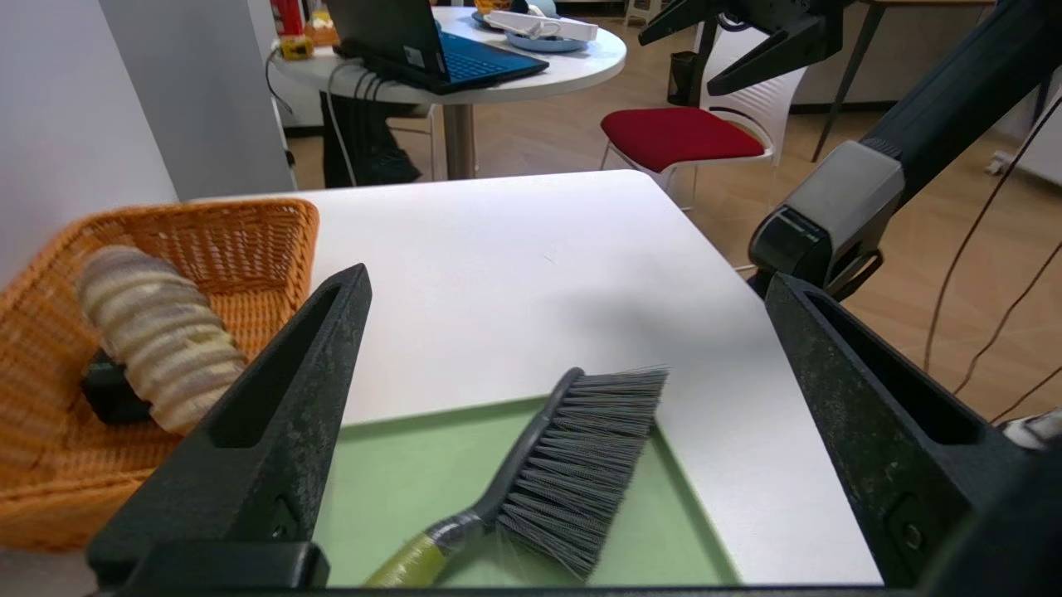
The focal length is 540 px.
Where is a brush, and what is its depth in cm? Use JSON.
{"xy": [551, 498], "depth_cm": 30.2}
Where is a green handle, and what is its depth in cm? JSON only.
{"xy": [411, 570], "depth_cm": 27.9}
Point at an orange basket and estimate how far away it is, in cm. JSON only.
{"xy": [79, 463], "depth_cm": 34.2}
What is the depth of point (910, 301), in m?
1.662
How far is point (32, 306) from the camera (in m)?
0.357
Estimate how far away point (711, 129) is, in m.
1.604
